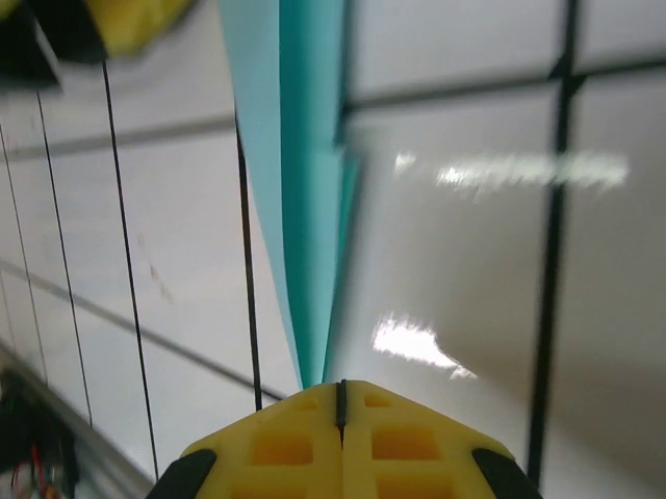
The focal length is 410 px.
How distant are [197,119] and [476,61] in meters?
0.108

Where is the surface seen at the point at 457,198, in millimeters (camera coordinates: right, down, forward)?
(30, -13, 97)

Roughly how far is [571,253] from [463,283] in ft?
0.081

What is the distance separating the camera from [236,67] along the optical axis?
0.134 m

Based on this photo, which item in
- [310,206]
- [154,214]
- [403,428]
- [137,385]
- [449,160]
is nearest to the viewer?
[403,428]

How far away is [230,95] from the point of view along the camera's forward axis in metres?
0.143

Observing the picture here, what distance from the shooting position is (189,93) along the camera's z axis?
0.157m

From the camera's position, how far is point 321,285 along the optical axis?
0.412 feet

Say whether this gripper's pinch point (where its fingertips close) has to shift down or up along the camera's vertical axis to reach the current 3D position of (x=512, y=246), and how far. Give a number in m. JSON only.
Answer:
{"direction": "up", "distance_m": 0.036}

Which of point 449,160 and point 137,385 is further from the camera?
point 137,385

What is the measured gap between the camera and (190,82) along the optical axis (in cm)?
15.6

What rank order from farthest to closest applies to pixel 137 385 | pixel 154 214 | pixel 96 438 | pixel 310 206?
pixel 96 438, pixel 137 385, pixel 154 214, pixel 310 206

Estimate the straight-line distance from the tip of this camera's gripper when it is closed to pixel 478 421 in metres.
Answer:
0.038

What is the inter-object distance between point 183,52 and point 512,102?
12.6 centimetres

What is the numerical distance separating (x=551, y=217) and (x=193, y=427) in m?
0.188

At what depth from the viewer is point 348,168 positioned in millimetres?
115

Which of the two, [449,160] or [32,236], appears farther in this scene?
[32,236]

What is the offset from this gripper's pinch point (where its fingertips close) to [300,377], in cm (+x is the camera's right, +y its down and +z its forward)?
(-1.3, 0.7, 4.4)

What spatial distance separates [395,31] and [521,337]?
7.9 centimetres

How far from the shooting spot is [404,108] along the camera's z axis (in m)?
0.102

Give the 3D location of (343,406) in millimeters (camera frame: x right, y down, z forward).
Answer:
(2, 29, 77)

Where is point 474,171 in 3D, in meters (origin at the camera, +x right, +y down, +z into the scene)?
(0.032, -0.019, 0.094)

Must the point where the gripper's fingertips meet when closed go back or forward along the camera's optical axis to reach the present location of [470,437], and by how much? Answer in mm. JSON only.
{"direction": "back", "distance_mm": 27}

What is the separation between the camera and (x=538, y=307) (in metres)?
0.090

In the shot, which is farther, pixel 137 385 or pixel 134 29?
pixel 137 385

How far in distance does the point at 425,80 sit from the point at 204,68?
0.296 ft

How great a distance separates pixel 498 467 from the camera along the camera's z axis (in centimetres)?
5.8
